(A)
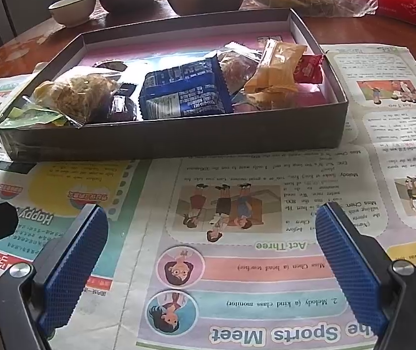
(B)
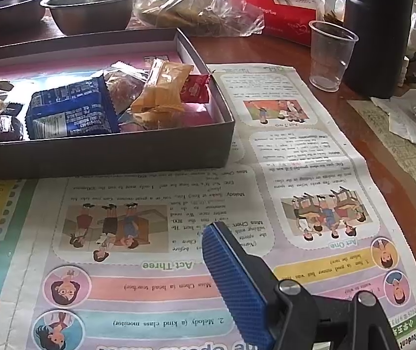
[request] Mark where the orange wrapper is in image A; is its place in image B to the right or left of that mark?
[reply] Left
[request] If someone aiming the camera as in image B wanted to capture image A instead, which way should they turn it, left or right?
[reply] Left
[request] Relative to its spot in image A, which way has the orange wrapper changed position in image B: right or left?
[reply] Left
